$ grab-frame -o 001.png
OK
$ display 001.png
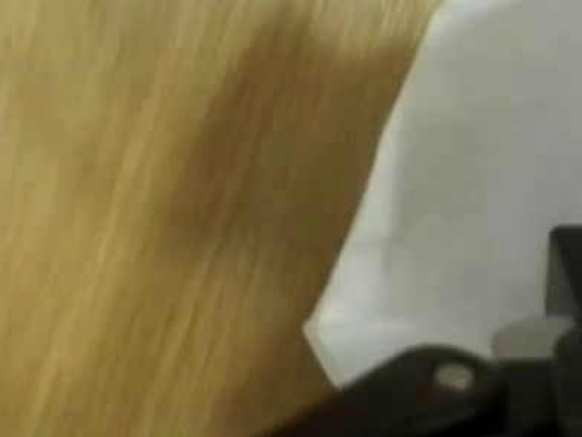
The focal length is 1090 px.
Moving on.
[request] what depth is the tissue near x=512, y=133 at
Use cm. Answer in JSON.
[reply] {"estimate_cm": 18.0}
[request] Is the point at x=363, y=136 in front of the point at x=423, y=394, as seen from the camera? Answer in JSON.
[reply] {"estimate": false}
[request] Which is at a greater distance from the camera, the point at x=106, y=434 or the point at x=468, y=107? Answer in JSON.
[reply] {"estimate": "point at x=106, y=434"}
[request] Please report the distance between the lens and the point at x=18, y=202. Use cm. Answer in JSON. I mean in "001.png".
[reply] {"estimate_cm": 25.0}
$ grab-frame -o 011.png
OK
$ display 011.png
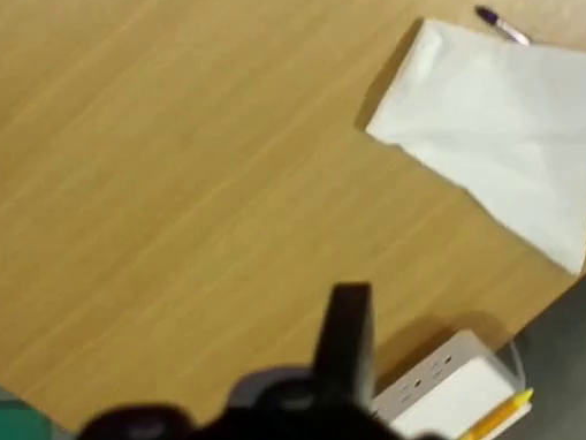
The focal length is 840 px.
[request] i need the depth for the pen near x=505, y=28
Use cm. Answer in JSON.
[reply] {"estimate_cm": 60.8}
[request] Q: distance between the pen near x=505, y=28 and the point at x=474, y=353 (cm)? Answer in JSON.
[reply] {"estimate_cm": 24.3}
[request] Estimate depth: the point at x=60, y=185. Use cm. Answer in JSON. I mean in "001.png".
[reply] {"estimate_cm": 25.1}
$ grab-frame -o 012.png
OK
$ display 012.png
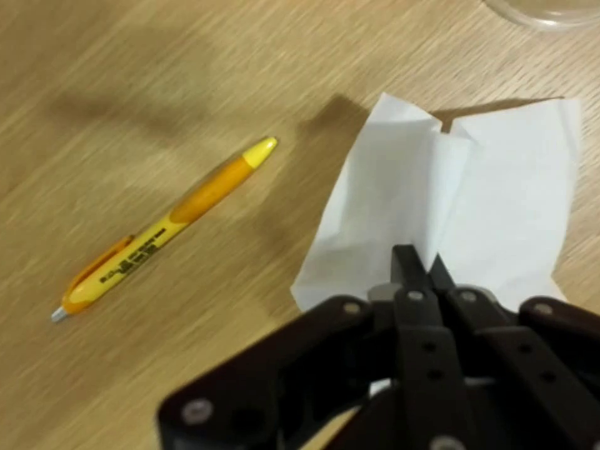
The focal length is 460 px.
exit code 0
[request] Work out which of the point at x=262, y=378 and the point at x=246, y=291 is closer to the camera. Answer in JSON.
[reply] {"estimate": "point at x=262, y=378"}
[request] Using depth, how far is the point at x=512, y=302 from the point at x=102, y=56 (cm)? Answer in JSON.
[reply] {"estimate_cm": 21.6}
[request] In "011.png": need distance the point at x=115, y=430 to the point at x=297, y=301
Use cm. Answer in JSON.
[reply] {"estimate_cm": 57.2}
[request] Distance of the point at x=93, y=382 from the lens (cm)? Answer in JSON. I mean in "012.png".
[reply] {"estimate_cm": 24.4}
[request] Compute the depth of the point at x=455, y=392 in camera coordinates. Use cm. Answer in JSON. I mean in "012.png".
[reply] {"estimate_cm": 8.1}
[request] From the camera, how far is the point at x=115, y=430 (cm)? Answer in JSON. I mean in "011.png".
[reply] {"estimate_cm": 11.1}
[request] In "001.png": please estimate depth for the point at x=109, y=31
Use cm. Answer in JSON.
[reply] {"estimate_cm": 24.6}
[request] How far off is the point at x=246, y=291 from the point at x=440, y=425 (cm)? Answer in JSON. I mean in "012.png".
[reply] {"estimate_cm": 17.0}
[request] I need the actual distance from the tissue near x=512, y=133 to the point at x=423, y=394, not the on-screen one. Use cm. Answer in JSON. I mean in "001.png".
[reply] {"estimate_cm": 7.6}
